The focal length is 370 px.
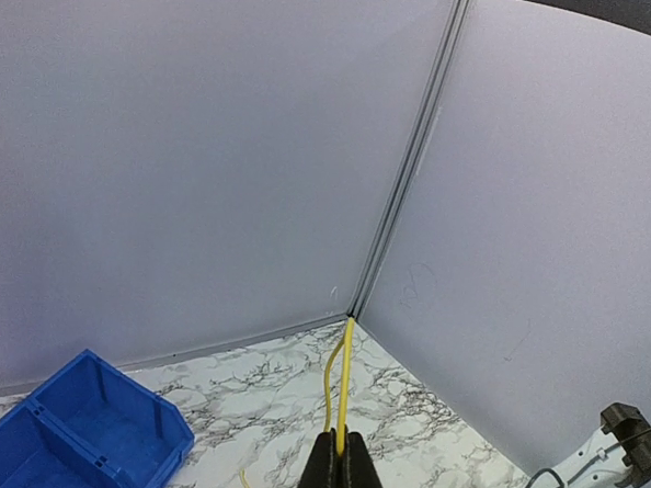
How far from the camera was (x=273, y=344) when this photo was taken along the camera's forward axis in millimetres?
866

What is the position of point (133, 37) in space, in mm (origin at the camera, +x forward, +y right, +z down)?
(422, -274, -293)

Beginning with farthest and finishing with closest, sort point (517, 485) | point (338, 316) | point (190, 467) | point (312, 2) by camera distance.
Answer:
point (338, 316)
point (517, 485)
point (312, 2)
point (190, 467)

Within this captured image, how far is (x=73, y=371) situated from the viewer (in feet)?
1.646

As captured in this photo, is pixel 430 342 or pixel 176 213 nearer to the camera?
pixel 176 213

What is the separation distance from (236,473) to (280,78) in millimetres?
683

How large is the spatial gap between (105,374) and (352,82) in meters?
0.712

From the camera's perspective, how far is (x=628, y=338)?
53.6 cm

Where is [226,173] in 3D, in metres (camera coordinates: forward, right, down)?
(0.632, -0.176, -0.124)

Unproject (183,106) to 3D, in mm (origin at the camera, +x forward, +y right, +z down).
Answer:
(526, -223, -215)

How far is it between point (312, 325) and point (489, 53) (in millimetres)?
817

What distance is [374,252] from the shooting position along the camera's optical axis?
3.314 ft

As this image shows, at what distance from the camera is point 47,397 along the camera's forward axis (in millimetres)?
444

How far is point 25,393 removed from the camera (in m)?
0.512

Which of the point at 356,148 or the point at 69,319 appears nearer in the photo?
the point at 69,319

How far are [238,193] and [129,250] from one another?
0.223m

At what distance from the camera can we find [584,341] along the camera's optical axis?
60.9 cm

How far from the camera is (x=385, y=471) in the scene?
608mm

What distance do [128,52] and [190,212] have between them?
0.969ft

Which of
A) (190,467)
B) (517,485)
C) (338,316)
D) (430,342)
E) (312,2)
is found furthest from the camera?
(338,316)

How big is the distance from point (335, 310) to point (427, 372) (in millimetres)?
313

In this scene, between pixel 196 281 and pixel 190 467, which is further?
pixel 196 281

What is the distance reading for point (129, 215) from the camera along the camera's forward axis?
55.4cm
